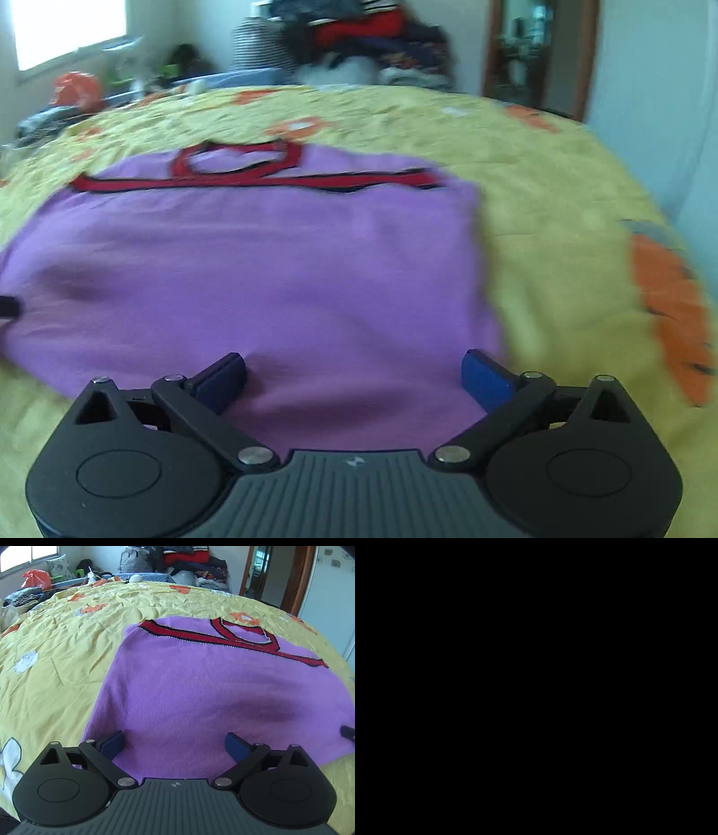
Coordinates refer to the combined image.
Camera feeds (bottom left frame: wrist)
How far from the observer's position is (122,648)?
220mm

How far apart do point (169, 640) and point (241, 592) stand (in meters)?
2.515

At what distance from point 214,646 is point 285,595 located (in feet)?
9.294

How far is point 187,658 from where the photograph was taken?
0.226m

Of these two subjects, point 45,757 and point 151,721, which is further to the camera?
point 151,721

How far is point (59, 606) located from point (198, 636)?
458mm

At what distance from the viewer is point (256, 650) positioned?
0.877ft

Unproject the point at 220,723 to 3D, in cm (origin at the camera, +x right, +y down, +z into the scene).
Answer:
(4.7, 2.9, 16.8)

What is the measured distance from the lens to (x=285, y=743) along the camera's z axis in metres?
0.154

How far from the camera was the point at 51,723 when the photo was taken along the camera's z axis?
149 mm

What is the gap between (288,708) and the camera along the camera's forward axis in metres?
0.187

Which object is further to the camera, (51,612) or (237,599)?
(237,599)

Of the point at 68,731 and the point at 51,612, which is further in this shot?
the point at 51,612

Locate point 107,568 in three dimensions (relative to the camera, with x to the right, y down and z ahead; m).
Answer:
(-1.122, -2.093, 1.968)

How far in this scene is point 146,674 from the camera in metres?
0.201

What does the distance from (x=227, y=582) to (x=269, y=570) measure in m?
2.066

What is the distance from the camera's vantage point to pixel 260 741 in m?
0.156
